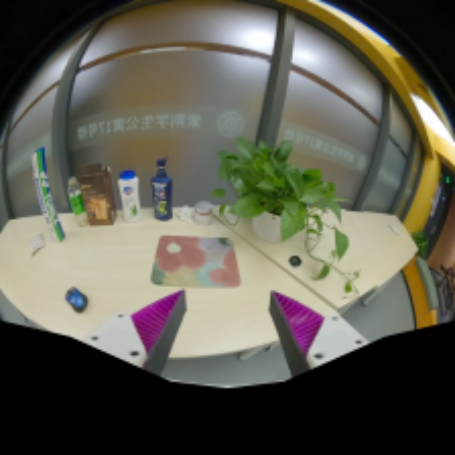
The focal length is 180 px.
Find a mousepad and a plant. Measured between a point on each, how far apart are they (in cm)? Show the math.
Mousepad: pixel (193, 258), depth ≈ 54.1 cm
Plant: pixel (285, 193), depth ≈ 53.5 cm
Gap across the image ≈ 35.2 cm
Depth gap = 54.1 - 53.5 = 0.6 cm
Straight-line distance = √(gap across the image² + depth gap²) = √(35.2² + 0.6²) = 35.2 cm
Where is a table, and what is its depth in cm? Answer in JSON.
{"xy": [122, 305], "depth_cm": 36.5}
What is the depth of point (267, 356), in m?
0.938
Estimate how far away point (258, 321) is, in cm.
40.1
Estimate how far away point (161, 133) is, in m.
0.634
